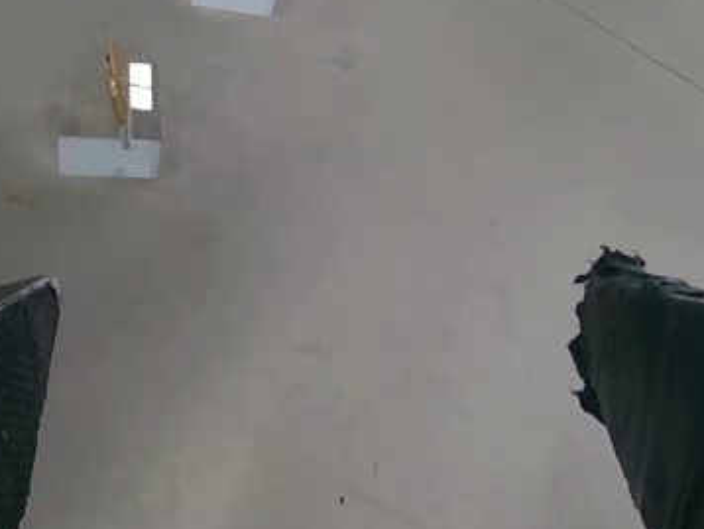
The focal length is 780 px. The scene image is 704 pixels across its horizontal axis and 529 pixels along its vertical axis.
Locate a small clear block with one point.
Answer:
(109, 154)

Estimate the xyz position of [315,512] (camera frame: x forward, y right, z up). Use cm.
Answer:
(18.6, -0.9, -5.9)

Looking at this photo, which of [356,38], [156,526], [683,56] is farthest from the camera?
[683,56]

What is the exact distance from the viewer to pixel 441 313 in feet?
0.758

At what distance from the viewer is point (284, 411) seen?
0.198 meters

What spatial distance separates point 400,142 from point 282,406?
0.108m

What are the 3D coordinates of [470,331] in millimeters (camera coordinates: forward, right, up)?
(231, 33, -19)

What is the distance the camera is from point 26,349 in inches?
3.32

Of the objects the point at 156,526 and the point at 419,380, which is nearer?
the point at 156,526

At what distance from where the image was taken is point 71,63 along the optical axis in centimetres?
23.5

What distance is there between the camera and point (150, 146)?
8.42 inches

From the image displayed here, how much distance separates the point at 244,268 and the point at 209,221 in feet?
0.059

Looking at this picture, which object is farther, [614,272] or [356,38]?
[356,38]

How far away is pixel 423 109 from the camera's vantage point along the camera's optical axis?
279 mm

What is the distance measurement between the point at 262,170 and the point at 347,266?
4.0 cm

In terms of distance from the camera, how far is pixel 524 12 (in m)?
0.334

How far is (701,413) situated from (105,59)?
21.2 cm

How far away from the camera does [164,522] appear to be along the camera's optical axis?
17.2 cm
